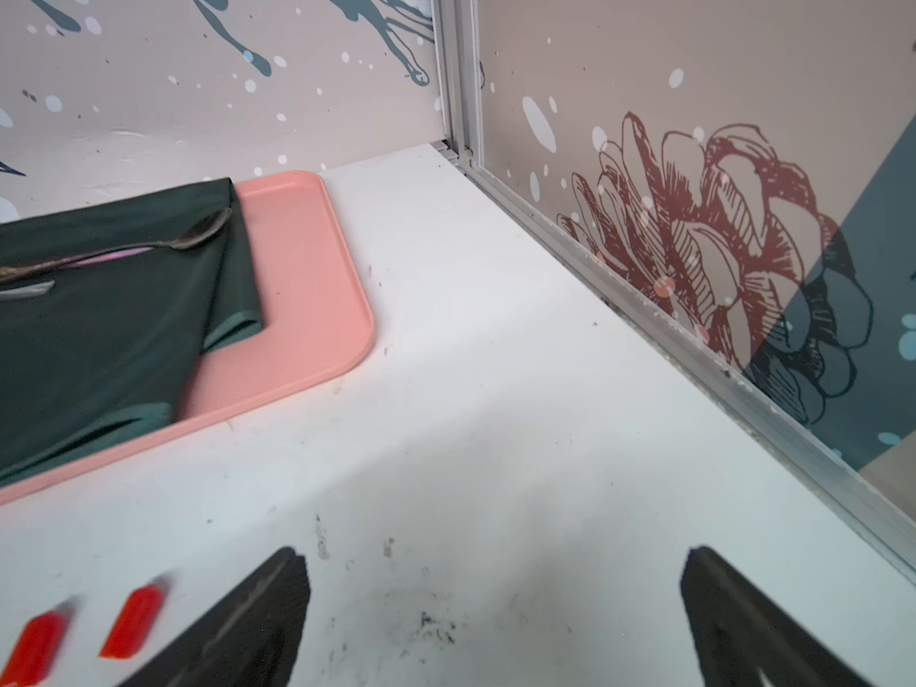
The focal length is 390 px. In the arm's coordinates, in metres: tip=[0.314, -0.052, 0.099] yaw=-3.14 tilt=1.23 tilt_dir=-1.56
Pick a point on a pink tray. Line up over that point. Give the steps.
Pink tray: pixel (312, 343)
Spot straight below the gripper: (491, 642)
Gap right in the picture ≈ -0.121 m
Gap up in the picture ≈ 0.150 m
Picture right, in the arm's axes = (cos(yaw), sin(yaw)) = (cos(-3.14), sin(-3.14)) = (-1.000, -0.002)
Picture up, in the arm's axes = (-sin(yaw), cos(yaw)) = (0.002, -1.000)
Move = gap right × picture right + gap up × picture up = -0.121 × (-1.000, -0.002) + 0.150 × (0.002, -1.000) = (0.121, -0.150) m
Goal = tip + move = (0.314, -0.052) + (0.121, -0.150) = (0.435, -0.202) m
Distance to move = √(0.121² + (-0.150)²) = 0.193 m
Already lined up (within 0.02 m)? 0.193 ≥ 0.02, so no
